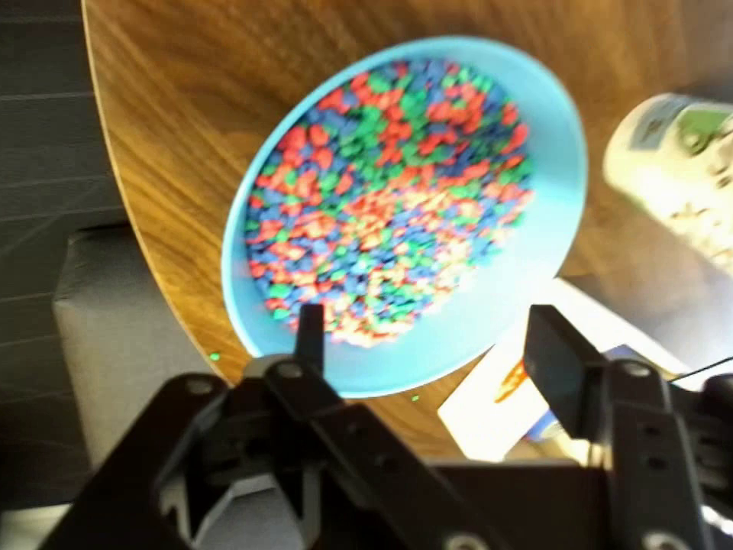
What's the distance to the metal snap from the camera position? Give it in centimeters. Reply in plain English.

I can't answer that: there isn't a metal snap in the photo.

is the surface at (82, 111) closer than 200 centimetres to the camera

yes

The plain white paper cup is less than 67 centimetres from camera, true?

I don't see a plain white paper cup.

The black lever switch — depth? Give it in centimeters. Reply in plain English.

I can't tell, because I don't see any black lever switch.

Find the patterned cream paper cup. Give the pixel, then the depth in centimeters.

(693, 176), 30.4 centimetres

